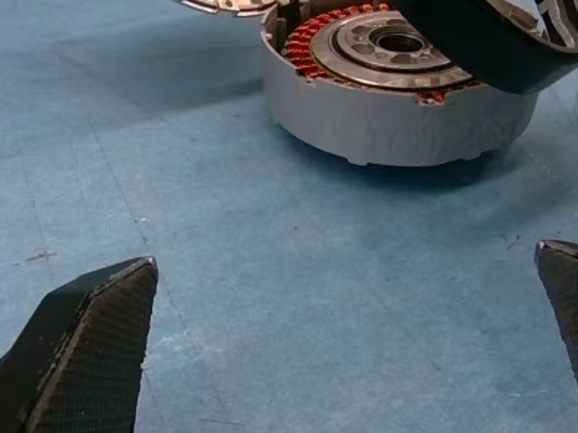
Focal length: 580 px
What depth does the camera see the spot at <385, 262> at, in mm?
158 millimetres
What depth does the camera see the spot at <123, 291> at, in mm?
90 millimetres
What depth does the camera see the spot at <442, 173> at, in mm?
188 millimetres
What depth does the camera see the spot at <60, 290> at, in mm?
84 millimetres
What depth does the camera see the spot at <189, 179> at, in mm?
183 millimetres
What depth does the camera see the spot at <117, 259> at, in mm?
158 millimetres
